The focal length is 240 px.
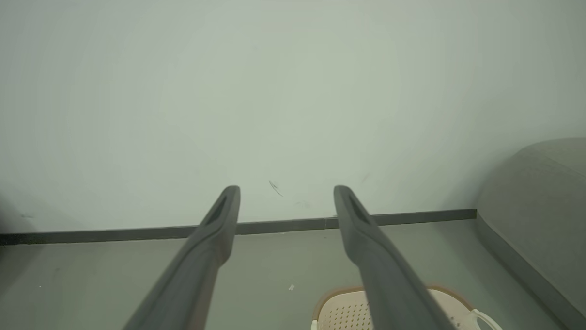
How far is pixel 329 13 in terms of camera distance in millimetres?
433

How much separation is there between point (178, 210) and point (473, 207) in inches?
35.82

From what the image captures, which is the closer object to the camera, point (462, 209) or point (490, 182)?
point (490, 182)

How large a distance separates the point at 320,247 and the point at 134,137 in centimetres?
54.9

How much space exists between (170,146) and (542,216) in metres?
0.829

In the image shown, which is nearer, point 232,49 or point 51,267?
point 232,49

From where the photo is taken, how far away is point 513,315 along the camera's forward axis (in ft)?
1.662

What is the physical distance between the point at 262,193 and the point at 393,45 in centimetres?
47.3

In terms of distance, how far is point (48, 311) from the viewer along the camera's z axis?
1.573 feet

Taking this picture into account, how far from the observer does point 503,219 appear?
55.2cm

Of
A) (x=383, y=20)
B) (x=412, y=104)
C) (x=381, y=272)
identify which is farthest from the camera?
(x=412, y=104)

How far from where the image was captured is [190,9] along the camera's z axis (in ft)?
1.353

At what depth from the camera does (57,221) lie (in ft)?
2.119

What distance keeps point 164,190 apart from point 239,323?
1.227 ft

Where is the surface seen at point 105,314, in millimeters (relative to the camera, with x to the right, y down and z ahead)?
(-408, 326, 490)

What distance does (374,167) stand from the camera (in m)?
0.632

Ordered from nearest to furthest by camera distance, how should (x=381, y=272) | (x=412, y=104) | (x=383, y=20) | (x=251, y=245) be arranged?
(x=381, y=272)
(x=383, y=20)
(x=412, y=104)
(x=251, y=245)

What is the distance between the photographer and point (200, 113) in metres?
0.517

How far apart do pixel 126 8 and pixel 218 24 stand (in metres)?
0.167

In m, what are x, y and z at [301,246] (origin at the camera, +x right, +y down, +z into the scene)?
(0.025, 0.229, 0.663)

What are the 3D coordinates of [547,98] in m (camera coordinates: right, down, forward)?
(0.637, -0.167, 0.552)

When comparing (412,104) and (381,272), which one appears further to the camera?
(412,104)

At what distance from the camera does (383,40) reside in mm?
464
